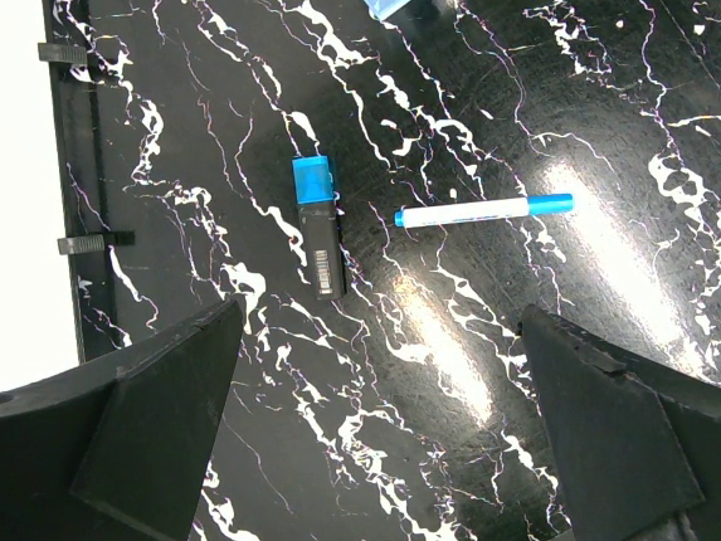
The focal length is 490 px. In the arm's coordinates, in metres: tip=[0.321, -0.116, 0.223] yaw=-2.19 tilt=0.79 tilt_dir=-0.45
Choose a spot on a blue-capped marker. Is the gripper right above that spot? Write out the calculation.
Blue-capped marker: at (541, 204)
Spot straight below the gripper: (433, 248)
Offset right in the picture ≈ 0.074 m
Offset up in the picture ≈ 0.033 m
Picture right, in the arm's axes = (cos(yaw), sin(yaw)) = (cos(-2.19), sin(-2.19)) = (-0.580, -0.814)
Picture up, in the arm's axes = (-sin(yaw), cos(yaw)) = (0.814, -0.580)
Move = offset right * picture right + offset up * picture up = 0.074 * (-0.580, -0.814) + 0.033 * (0.814, -0.580) = (-0.016, -0.079) m
Target = tip + move = (0.321, -0.116) + (-0.016, -0.079) = (0.305, -0.195) m
Length of the move = sqrt((-0.016)^2 + (-0.079)^2) = 0.081 m
Lined up (within 0.02 m)? 0.081 >= 0.02, so no
